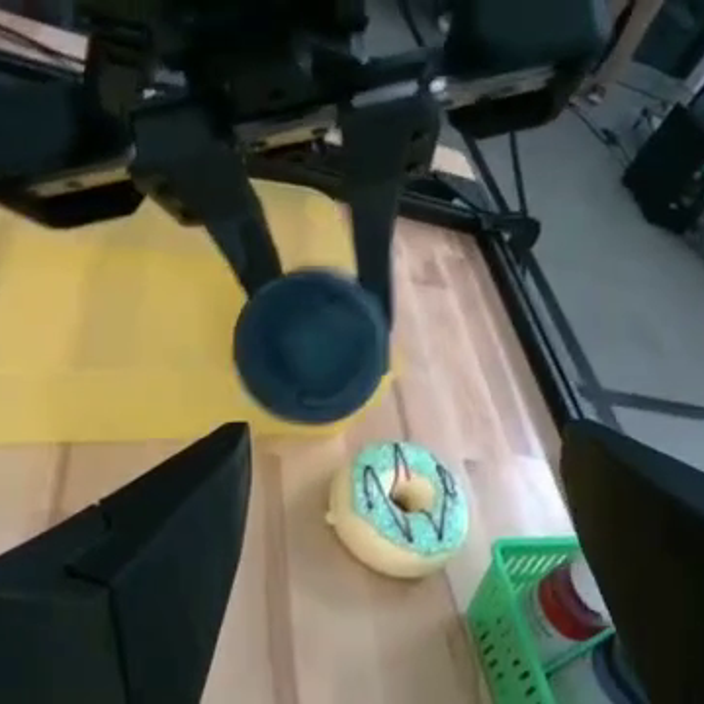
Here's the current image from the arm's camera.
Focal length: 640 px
- Image vertical correction to aim the jaws at the green-iced donut at (407, 503): down
- the green-iced donut at (407, 503) along-axis offset from the fingertips (centimetres): 22.2
